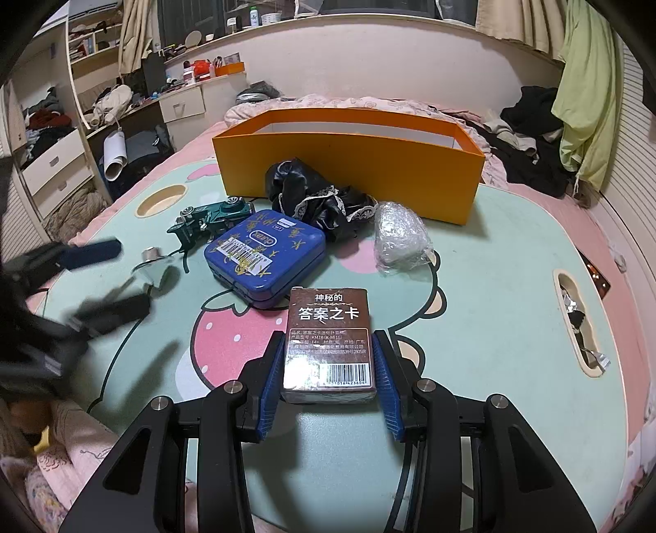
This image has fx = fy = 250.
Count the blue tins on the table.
one
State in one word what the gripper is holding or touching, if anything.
box
Which sits further from the lens, the green toy car at (x=213, y=217) or the blue tin at (x=267, y=254)?
Probably the green toy car.
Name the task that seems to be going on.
putting small items into a box
how far behind the orange box at (x=349, y=172), depth-wise, is the surface at (x=212, y=108)? Roughly is fine.
Approximately 84 cm.
